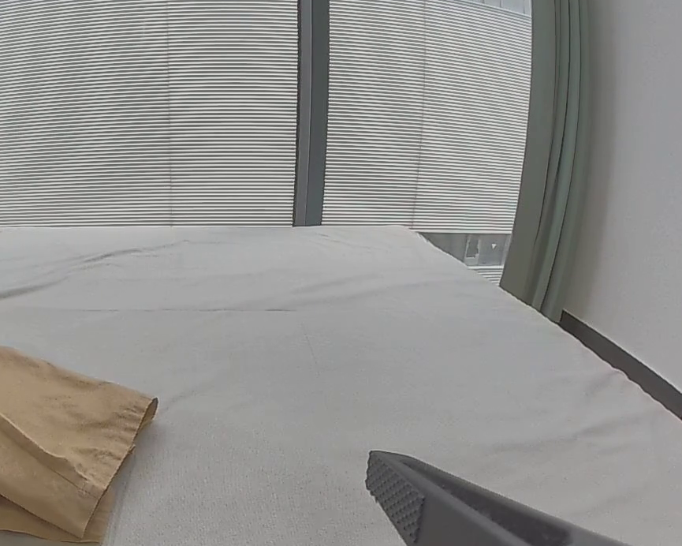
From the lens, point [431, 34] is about 149 centimetres away.
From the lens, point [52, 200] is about 122 centimetres away.
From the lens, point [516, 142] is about 175 centimetres away.
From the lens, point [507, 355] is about 76 centimetres away.
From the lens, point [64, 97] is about 114 centimetres away.
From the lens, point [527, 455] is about 52 centimetres away.
